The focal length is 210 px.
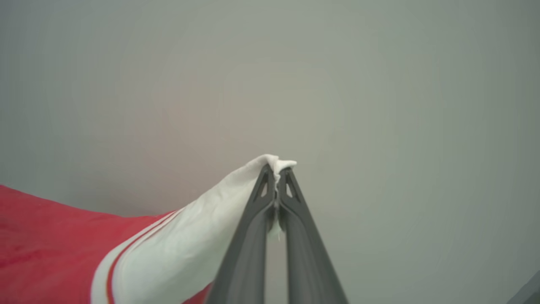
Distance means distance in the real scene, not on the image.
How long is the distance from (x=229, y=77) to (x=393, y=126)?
0.229m

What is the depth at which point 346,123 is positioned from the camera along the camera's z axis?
0.274 meters

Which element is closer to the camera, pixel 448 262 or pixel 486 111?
pixel 486 111

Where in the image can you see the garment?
(46, 248)

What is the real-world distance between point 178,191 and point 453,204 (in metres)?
0.408

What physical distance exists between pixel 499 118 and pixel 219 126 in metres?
0.355

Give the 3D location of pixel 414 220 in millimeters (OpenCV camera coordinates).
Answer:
(212, 100, 295)

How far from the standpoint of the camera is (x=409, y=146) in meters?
0.271

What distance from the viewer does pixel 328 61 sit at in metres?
0.267

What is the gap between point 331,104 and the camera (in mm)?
277

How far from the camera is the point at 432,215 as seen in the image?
288mm

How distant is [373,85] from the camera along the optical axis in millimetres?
264

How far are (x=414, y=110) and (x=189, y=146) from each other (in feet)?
1.019

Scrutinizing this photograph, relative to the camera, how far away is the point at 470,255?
0.996ft

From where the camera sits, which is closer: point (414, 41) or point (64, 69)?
point (414, 41)

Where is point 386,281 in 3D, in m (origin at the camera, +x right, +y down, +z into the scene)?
(0.200, 0.221, 0.342)

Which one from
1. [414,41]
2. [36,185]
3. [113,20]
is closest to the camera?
[414,41]

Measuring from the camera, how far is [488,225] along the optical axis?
28.2cm
